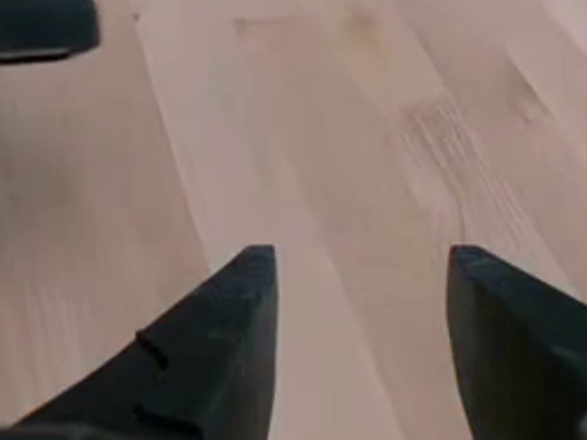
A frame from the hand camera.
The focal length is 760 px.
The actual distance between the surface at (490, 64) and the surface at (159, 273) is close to 8.2 inches.
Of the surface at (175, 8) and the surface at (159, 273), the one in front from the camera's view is the surface at (159, 273).
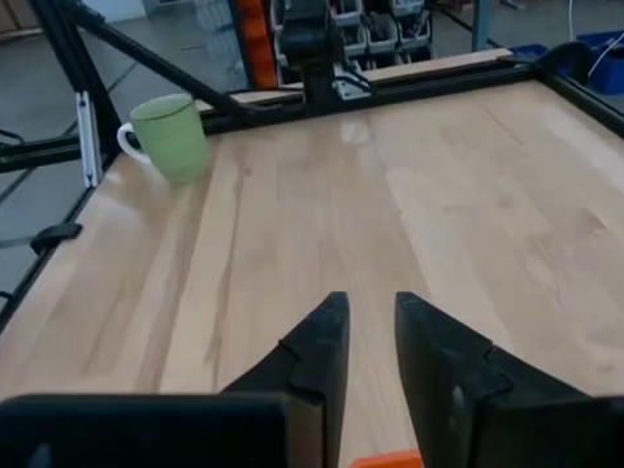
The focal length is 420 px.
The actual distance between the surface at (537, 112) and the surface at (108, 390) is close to 24.8 inches.
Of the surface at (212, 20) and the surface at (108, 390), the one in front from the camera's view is the surface at (108, 390).
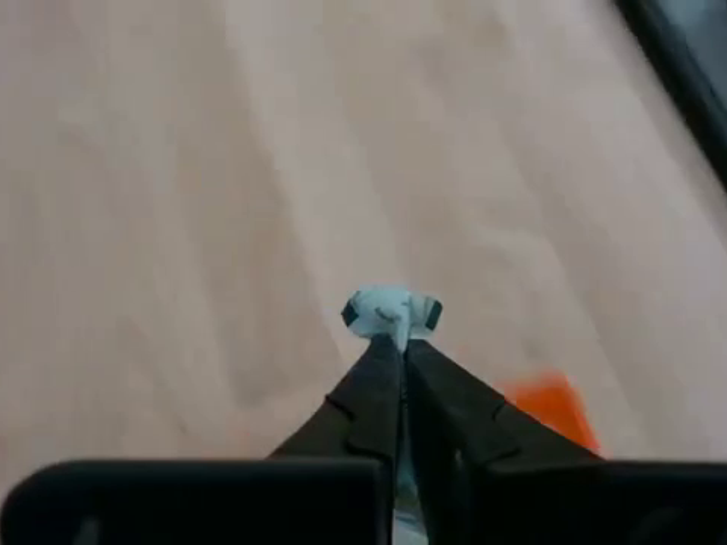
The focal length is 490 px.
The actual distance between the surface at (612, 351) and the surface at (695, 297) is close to 3.1 inches.
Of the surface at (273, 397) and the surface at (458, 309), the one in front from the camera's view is the surface at (273, 397).
